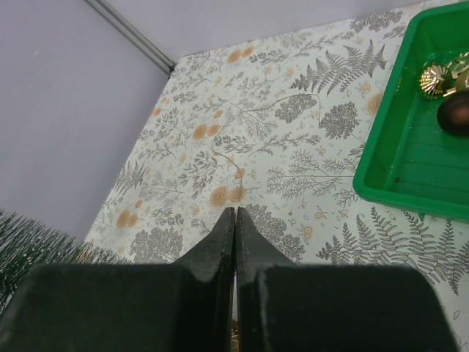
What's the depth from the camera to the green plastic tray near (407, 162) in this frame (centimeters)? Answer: 34
